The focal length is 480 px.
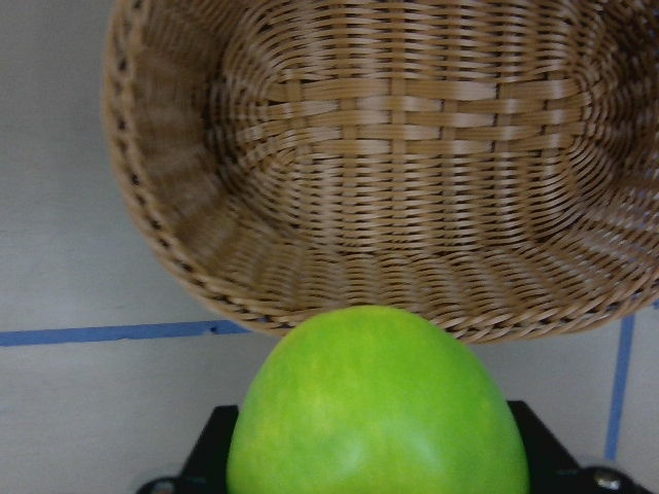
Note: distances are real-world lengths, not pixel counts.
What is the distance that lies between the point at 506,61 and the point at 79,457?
385mm

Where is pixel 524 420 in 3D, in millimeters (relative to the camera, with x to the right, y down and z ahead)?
(52, 47, 129)

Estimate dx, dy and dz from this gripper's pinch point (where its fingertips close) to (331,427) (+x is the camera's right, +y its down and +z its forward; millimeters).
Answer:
(-12, -14, -45)

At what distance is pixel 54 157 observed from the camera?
0.288 meters

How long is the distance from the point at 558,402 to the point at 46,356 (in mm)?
361

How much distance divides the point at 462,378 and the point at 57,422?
1.013 ft

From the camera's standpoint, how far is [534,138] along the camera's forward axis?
30.2 centimetres

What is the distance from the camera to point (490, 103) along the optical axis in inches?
11.62

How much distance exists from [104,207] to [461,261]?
0.226 m

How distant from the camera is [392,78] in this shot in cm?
28.6

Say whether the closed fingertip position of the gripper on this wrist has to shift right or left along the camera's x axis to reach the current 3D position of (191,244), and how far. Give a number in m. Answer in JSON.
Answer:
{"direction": "left", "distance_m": 0.082}

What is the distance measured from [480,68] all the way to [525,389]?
0.227 metres

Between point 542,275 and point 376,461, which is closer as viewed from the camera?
point 376,461

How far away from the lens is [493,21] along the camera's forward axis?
288 millimetres

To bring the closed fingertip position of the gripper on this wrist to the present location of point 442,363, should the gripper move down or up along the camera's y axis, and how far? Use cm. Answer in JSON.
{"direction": "up", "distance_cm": 2.6}

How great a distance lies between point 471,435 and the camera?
11.4 centimetres

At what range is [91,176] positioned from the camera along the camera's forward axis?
0.292 meters

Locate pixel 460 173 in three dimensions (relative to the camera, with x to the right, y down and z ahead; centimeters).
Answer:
(8.1, -4.6, 30.1)

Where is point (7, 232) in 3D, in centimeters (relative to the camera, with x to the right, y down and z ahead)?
(-20.0, -0.9, 29.5)

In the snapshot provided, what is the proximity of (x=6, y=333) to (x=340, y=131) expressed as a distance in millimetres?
251

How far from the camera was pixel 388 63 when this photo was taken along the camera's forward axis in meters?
0.284

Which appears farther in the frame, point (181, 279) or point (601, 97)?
point (601, 97)

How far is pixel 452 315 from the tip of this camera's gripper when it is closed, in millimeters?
120

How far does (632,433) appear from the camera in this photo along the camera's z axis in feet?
1.201

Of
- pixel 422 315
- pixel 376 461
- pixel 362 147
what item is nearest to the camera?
pixel 376 461

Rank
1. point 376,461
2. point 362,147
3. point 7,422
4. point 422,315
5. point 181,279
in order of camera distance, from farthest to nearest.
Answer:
1. point 7,422
2. point 362,147
3. point 422,315
4. point 181,279
5. point 376,461

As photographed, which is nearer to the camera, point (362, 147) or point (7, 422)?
point (362, 147)
